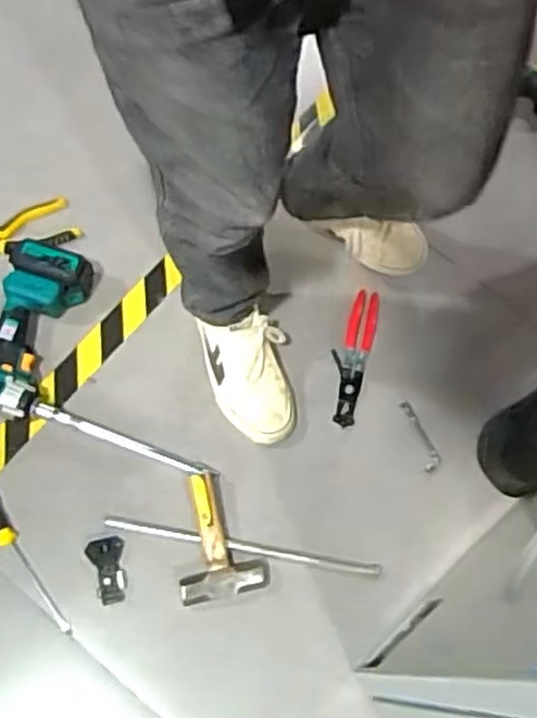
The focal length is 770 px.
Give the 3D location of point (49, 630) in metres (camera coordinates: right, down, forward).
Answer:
(-0.294, 0.364, 1.015)

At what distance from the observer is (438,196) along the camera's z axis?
0.72 meters

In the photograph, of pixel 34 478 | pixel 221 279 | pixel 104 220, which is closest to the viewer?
pixel 221 279

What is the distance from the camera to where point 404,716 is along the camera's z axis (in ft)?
3.18

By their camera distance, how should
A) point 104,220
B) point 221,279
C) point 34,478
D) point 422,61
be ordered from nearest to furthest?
point 422,61
point 221,279
point 34,478
point 104,220

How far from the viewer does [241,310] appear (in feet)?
3.48

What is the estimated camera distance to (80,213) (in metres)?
1.33

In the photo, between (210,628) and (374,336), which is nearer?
(210,628)

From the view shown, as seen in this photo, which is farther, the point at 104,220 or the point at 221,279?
the point at 104,220

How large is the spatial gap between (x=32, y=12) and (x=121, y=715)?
1187mm

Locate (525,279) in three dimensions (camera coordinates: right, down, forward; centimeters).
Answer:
(41.8, -13.0, 127.5)

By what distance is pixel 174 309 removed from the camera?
1153mm

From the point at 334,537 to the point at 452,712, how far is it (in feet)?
0.83

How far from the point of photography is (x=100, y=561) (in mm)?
1008

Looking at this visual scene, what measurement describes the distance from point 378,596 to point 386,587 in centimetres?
1.5

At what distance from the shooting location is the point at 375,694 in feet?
3.11

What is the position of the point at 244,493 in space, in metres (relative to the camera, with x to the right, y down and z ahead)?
(-0.034, 0.186, 1.063)

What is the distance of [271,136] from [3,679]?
0.77 meters

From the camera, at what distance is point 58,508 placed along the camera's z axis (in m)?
1.03

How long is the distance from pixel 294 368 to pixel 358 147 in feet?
1.58

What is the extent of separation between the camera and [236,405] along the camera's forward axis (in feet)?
3.42

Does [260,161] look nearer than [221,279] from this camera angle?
Yes

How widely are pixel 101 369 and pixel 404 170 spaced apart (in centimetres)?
58.5
